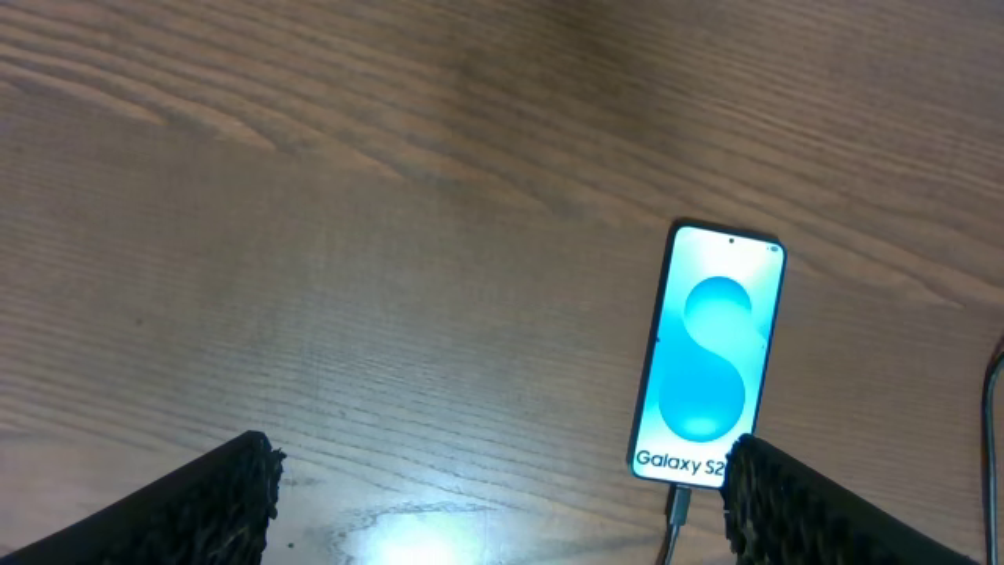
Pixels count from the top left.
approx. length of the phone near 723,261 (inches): 6.3
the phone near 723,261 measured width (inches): 3.0
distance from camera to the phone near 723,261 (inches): 12.1
